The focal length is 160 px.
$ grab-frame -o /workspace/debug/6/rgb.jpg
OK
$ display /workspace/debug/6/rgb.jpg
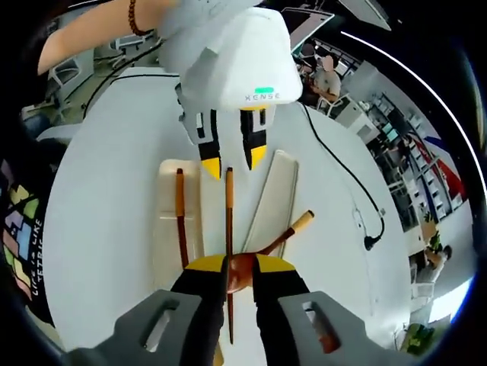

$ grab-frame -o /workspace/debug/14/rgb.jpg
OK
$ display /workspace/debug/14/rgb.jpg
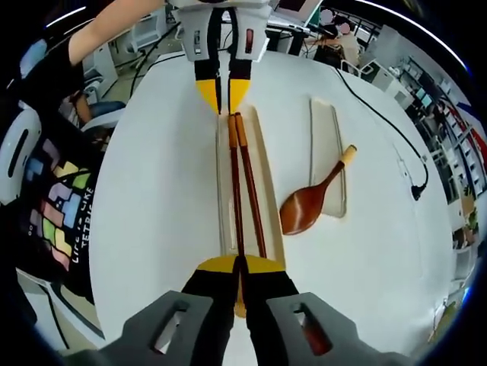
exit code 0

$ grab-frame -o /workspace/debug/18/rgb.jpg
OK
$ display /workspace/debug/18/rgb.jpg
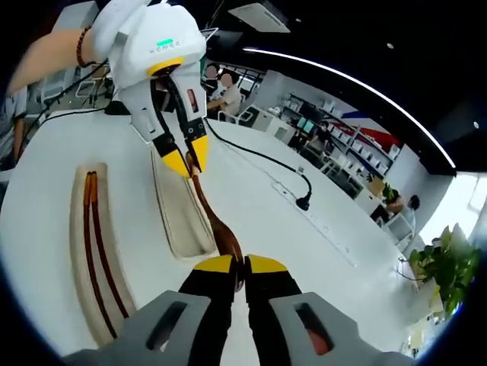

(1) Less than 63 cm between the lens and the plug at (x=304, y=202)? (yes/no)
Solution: Yes
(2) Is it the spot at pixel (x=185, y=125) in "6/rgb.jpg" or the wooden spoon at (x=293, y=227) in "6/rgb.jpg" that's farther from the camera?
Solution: The wooden spoon at (x=293, y=227) in "6/rgb.jpg"
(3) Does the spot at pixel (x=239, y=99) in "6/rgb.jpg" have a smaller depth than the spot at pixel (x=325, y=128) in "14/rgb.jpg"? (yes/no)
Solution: Yes
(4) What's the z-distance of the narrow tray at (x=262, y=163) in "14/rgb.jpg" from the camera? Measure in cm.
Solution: Approximately 18.6 cm
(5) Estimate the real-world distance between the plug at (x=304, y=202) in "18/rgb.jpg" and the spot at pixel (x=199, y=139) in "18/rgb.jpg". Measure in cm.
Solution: Approximately 28.8 cm
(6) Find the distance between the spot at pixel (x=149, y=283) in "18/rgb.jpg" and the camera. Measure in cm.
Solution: Approximately 11.0 cm
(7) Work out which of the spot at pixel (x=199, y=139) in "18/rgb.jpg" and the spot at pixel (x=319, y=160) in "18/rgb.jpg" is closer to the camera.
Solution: The spot at pixel (x=199, y=139) in "18/rgb.jpg"
